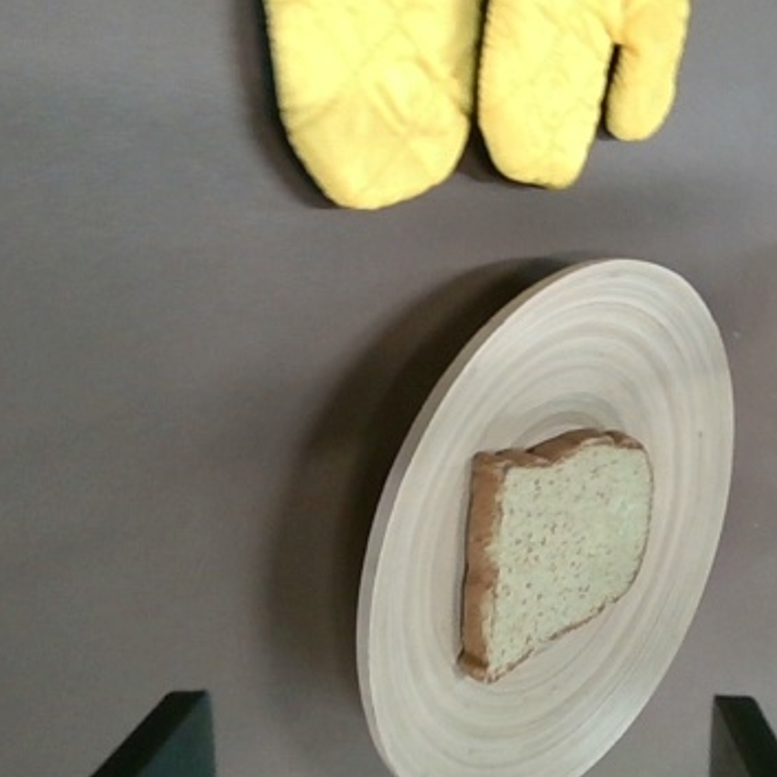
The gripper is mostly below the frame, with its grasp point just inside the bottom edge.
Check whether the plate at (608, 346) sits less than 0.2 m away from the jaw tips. No.
